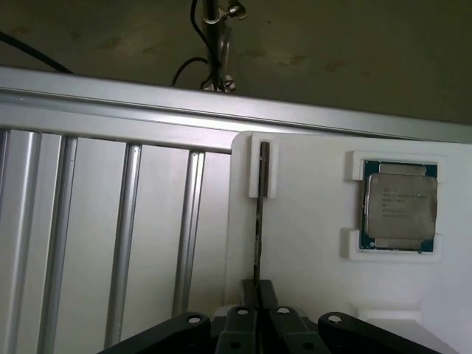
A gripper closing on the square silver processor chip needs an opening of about 4.2 cm.
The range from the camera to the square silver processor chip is 16.2 cm.
